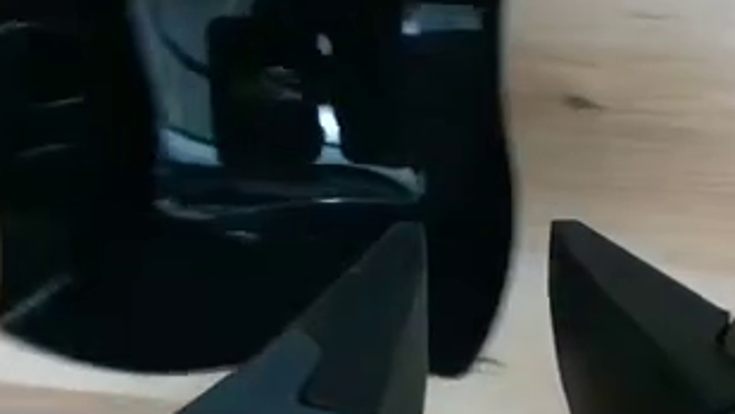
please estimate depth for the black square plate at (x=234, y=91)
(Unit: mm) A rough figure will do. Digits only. 159
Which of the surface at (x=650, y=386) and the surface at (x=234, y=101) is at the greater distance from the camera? surface at (x=234, y=101)
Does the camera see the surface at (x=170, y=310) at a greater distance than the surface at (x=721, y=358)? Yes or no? yes
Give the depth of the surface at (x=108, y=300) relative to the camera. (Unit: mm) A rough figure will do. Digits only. 177
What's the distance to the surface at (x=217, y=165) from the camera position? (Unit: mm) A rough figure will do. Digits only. 165
